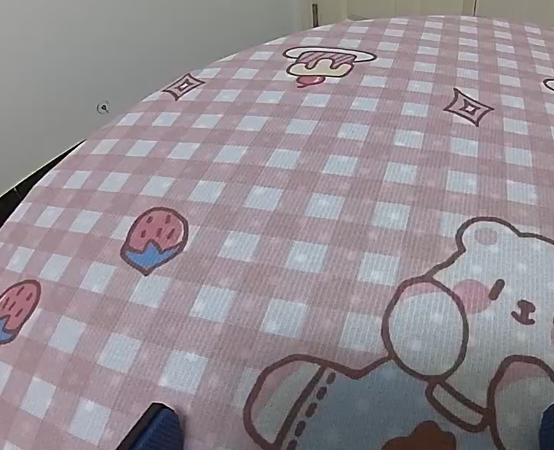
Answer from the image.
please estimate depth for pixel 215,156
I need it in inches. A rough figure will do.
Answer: 8 inches from the camera.
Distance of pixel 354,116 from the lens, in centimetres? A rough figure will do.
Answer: 20 centimetres or so.
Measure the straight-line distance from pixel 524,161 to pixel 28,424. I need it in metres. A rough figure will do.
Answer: Estimated: 0.21 metres.
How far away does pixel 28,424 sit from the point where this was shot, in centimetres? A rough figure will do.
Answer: Estimated at 12 centimetres.
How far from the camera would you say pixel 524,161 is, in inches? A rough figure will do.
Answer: Roughly 6 inches from the viewpoint.
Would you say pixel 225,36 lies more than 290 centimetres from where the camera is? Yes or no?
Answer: No.
